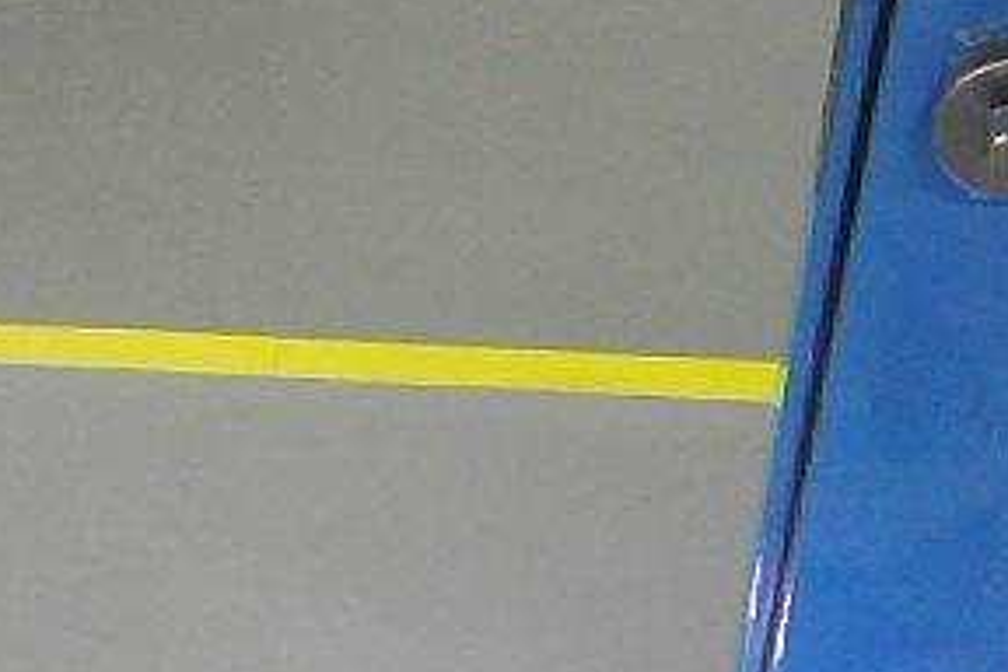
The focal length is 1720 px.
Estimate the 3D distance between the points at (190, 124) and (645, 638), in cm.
85.4
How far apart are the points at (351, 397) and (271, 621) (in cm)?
27.3
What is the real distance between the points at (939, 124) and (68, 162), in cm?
159.6
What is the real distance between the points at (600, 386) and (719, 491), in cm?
18.0
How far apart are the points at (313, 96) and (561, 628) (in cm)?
80.5
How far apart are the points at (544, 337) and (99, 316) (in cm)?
46.5
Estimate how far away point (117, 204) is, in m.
1.890
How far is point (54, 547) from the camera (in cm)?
159.9
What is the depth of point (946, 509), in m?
0.668
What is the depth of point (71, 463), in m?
1.663
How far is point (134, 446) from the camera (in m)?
1.689
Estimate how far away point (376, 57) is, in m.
2.078
